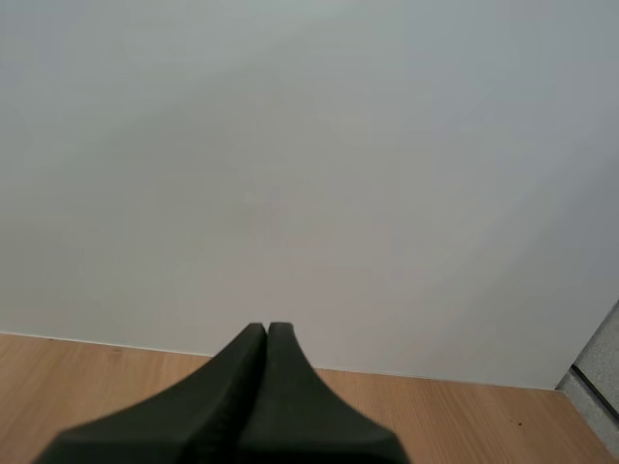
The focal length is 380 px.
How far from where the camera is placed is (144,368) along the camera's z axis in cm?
38.2

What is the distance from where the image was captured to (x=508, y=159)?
328mm

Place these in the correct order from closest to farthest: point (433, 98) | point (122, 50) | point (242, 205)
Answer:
point (122, 50)
point (433, 98)
point (242, 205)

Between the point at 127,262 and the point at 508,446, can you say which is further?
the point at 508,446

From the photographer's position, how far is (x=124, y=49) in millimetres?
262

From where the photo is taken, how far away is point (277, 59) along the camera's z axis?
0.897ft

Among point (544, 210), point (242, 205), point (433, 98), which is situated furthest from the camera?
point (544, 210)

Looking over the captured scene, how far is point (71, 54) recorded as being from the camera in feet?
0.856

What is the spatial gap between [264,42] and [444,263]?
10.20 inches

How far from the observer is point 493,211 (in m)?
0.351

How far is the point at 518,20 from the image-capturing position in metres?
0.276

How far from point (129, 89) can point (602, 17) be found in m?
0.358

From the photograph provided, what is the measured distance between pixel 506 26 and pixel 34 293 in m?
0.473

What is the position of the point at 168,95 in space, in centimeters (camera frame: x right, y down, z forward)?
(-10.7, -10.5, 27.9)

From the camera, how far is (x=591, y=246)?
1.254 ft

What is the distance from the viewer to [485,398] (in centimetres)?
44.1

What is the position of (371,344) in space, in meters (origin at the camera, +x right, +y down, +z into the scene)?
(0.067, 0.122, 0.420)

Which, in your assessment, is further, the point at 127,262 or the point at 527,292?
the point at 527,292

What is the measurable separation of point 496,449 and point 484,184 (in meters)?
0.275

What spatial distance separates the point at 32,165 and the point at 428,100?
0.321 m

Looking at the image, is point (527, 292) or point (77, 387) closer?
point (77, 387)

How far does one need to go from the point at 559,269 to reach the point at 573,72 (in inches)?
7.81

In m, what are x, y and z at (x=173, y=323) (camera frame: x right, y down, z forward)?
(-0.144, 0.091, 0.388)
